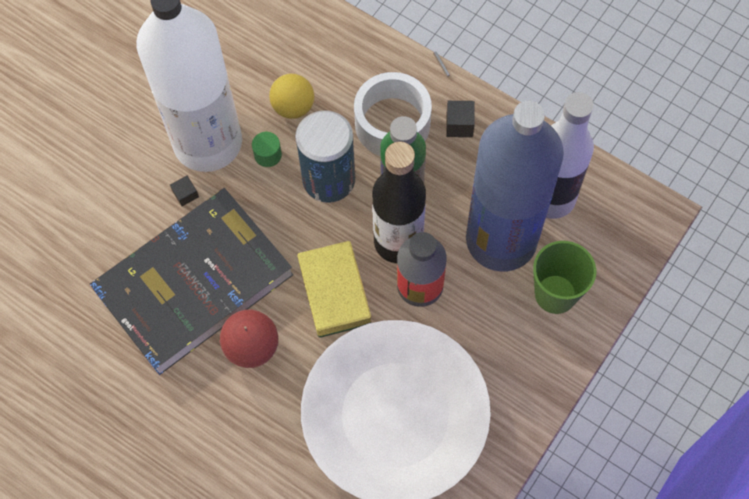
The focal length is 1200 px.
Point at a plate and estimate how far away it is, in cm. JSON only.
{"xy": [395, 412], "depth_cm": 137.5}
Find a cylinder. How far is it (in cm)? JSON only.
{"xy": [267, 149], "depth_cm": 147.6}
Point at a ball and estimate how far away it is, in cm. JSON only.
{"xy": [292, 96], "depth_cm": 147.9}
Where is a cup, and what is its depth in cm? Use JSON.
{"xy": [562, 275], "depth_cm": 143.2}
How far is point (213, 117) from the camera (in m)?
1.388
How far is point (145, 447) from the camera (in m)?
1.367
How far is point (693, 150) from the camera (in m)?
2.542
